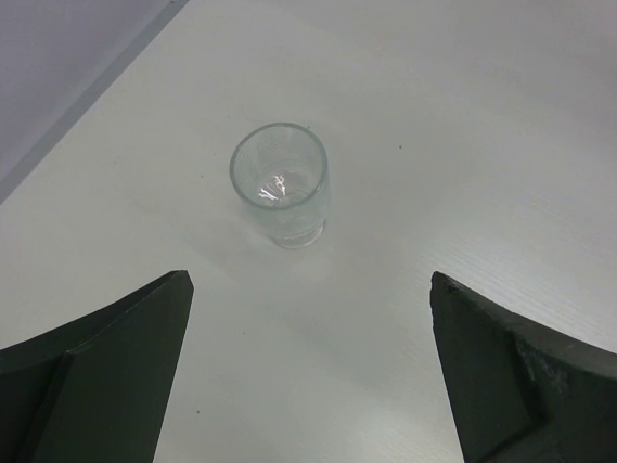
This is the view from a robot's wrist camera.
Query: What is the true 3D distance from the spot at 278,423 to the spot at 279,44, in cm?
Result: Close to 38.1 centimetres.
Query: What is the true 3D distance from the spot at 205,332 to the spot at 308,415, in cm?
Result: Close to 11.2 centimetres.
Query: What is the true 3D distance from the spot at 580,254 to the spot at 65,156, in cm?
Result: Close to 50.7 centimetres.
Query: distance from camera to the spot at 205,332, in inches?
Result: The depth is 14.6 inches.
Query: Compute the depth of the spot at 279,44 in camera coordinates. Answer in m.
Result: The camera is 0.464 metres from the spot at 279,44.
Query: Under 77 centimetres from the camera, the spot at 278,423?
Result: yes
